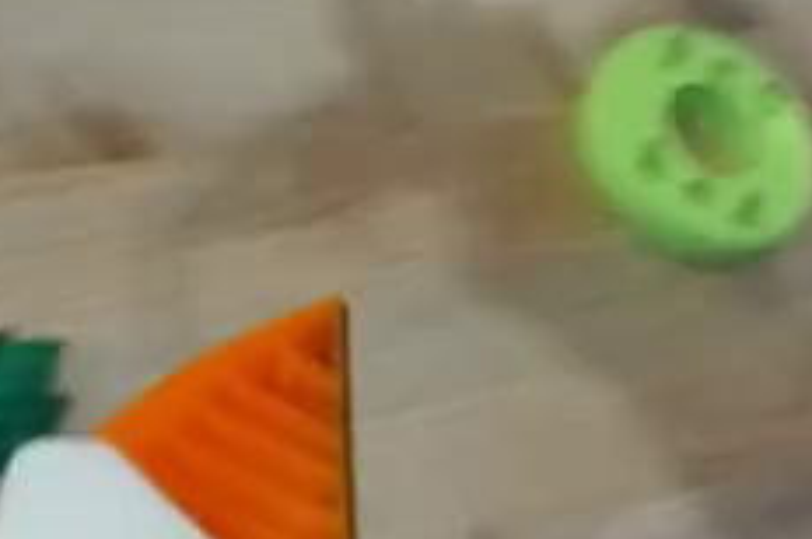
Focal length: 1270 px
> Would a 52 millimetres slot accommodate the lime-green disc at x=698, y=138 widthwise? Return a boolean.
false
